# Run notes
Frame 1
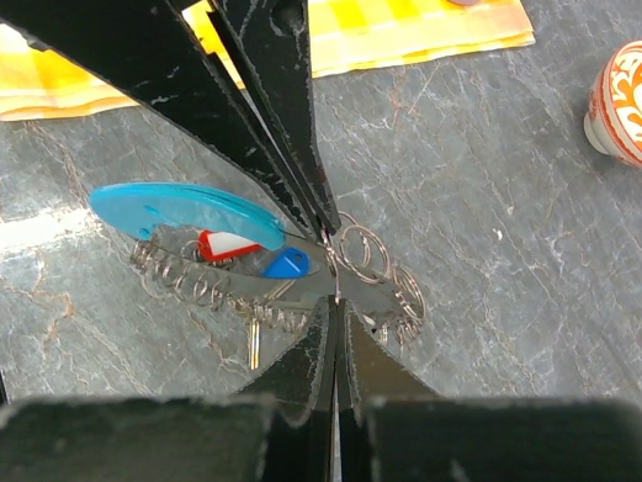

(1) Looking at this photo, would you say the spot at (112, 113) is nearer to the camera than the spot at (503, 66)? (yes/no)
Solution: yes
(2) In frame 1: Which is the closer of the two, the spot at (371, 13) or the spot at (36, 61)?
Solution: spot at (36, 61)
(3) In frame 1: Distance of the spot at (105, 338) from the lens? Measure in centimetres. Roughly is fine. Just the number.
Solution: 29
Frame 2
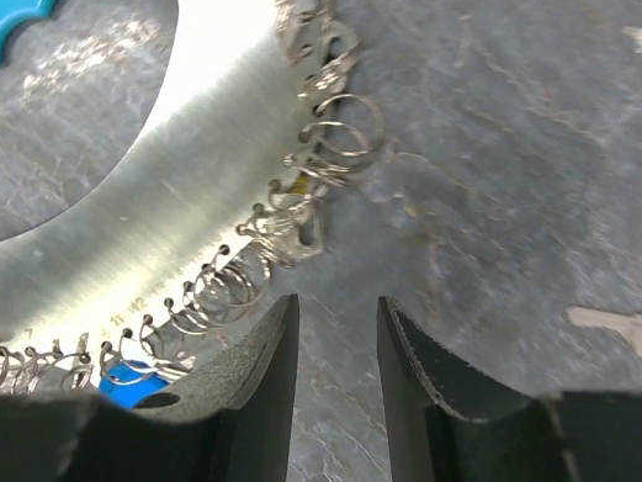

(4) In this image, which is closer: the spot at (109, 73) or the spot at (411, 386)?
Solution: spot at (411, 386)
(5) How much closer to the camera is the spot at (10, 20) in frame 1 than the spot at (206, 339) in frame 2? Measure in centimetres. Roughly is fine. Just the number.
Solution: 12
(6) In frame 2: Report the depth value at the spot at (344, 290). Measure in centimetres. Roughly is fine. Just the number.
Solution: 18
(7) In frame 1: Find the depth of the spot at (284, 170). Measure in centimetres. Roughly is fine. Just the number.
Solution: 13
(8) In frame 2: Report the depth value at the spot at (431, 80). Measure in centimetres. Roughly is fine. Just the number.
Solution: 16
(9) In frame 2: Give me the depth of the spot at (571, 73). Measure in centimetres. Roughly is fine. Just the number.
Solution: 17
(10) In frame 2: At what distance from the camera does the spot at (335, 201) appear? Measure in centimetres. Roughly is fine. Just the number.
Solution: 17
